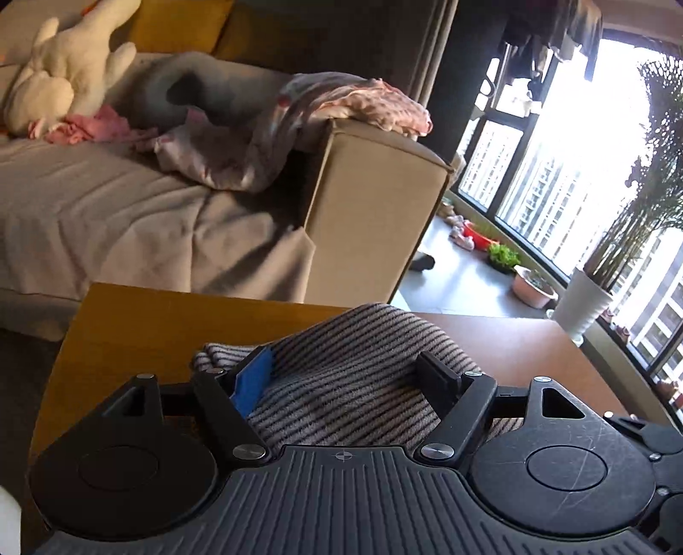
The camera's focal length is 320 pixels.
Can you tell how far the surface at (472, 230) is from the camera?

239.6 cm

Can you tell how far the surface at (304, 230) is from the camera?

54.2 cm

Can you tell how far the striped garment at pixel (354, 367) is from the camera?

14.1 cm

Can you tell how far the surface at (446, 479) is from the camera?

5.1 cm

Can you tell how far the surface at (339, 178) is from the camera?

50.4 cm

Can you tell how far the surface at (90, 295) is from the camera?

18.7 cm

